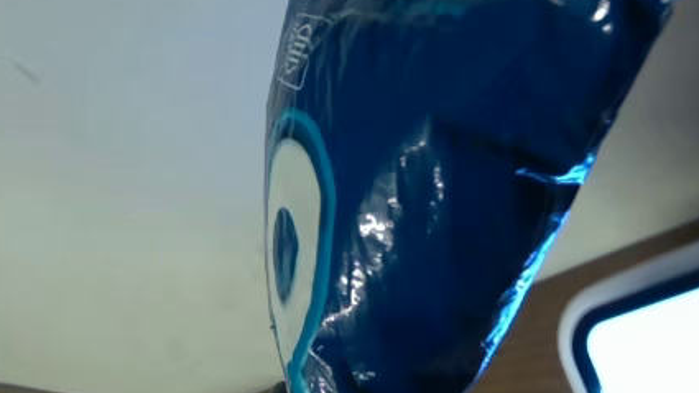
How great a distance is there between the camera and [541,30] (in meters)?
0.052

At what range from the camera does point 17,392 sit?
0.716 metres

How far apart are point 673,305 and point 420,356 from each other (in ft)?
0.469

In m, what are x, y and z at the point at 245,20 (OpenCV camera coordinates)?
(-0.036, -0.060, 0.183)

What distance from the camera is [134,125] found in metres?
0.230

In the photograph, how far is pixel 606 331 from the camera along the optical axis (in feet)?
0.604

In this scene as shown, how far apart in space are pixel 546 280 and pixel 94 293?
330mm

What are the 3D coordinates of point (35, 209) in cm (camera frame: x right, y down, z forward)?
(-18.4, 0.8, 30.0)

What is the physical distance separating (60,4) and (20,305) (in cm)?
35.8

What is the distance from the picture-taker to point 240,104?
215 millimetres

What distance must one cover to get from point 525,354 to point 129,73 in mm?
264

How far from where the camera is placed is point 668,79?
188 mm

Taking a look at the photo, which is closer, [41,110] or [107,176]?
[41,110]

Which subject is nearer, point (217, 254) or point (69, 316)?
point (217, 254)

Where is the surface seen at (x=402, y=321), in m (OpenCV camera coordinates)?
(0.006, 0.014, 0.060)

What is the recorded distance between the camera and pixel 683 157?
0.220 meters

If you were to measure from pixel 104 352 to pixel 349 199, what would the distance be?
1.882 feet

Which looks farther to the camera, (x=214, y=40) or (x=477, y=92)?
(x=214, y=40)

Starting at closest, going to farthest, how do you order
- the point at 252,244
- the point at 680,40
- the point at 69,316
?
the point at 680,40
the point at 252,244
the point at 69,316

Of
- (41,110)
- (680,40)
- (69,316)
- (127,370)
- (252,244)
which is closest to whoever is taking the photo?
(680,40)

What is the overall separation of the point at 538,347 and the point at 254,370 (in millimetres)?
338

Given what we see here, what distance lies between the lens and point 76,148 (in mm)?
247

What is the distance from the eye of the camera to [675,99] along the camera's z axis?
0.642 feet
